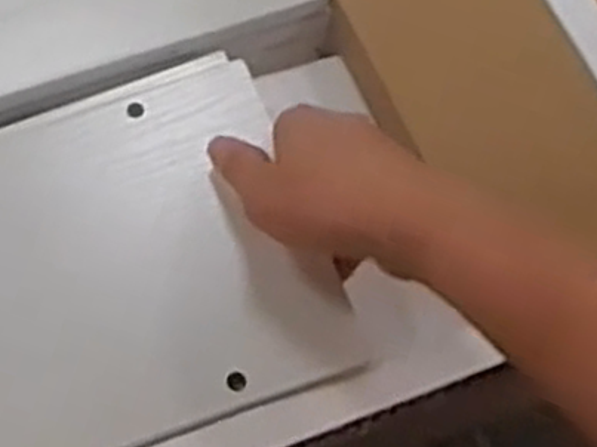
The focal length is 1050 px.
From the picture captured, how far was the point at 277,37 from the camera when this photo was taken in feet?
1.88

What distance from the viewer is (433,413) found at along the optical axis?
62.6 centimetres

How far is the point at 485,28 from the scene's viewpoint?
2.341 feet

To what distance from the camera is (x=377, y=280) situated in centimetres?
57.7

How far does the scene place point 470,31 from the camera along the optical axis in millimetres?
717

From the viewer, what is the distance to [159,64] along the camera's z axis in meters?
0.54

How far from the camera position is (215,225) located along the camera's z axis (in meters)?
0.50
